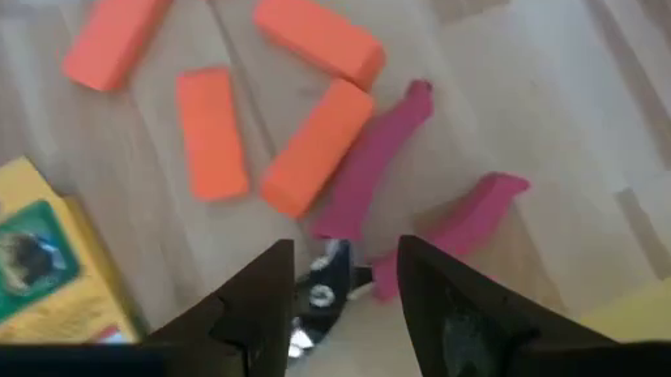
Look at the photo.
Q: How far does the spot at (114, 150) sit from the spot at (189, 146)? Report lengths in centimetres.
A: About 3.5 centimetres
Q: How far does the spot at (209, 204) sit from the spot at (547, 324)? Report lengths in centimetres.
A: About 13.9 centimetres
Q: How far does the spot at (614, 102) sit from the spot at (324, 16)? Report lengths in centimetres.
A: About 14.3 centimetres
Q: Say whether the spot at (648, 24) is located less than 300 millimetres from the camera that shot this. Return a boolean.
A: True
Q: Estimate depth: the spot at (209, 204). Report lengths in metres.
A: About 0.175 metres
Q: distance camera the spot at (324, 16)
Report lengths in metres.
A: About 0.183 metres
